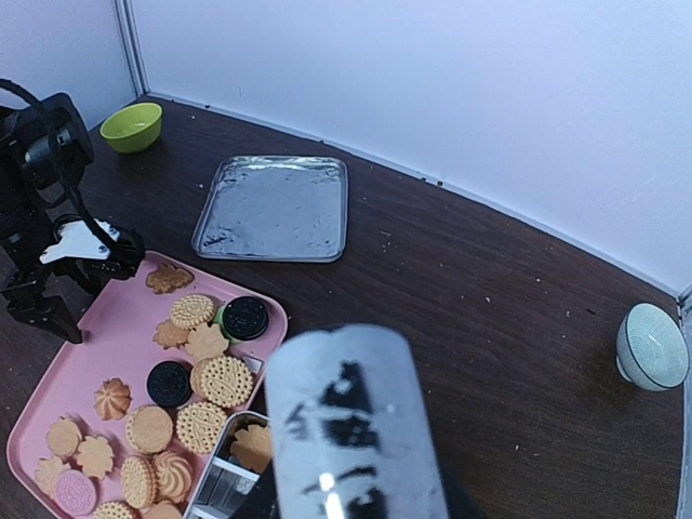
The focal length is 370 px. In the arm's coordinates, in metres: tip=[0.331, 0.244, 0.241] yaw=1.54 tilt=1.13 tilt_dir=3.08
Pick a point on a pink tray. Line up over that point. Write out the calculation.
Pink tray: pixel (119, 324)
Going straight down, the gripper lands at: (357, 452)
Error right in the image ~ -0.241 m
Error up in the image ~ 0.148 m
Image right, in the arm's axes = (cos(yaw), sin(yaw)) = (cos(1.54), sin(1.54)) = (0.031, 1.000)
Image up, in the arm's axes = (-sin(yaw), cos(yaw)) = (-1.000, 0.031)
Move = error right * image right + error up * image up = -0.241 * (0.031, 1.000) + 0.148 * (-1.000, 0.031) = (-0.155, -0.236) m
Goal = tip + move = (0.331, 0.244) + (-0.155, -0.236) = (0.176, 0.008) m
Distance to move = sqrt((-0.155)**2 + (-0.236)**2) = 0.282 m
Lined up before the move (within 0.02 m)? 0.282 >= 0.02, so no
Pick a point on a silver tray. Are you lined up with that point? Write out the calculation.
Silver tray: pixel (273, 208)
Going straight down, the gripper lands at: (357, 452)
Error right in the image ~ -0.089 m
Error up in the image ~ 0.334 m
Image right, in the arm's axes = (cos(yaw), sin(yaw)) = (cos(1.54), sin(1.54)) = (0.031, 1.000)
Image up, in the arm's axes = (-sin(yaw), cos(yaw)) = (-1.000, 0.031)
Move = error right * image right + error up * image up = -0.089 * (0.031, 1.000) + 0.334 * (-1.000, 0.031) = (-0.337, -0.079) m
Goal = tip + move = (0.331, 0.244) + (-0.337, -0.079) = (-0.006, 0.165) m
Distance to move = sqrt((-0.337)**2 + (-0.079)**2) = 0.346 m
Lined up (within 0.02 m)? 0.346 >= 0.02, so no
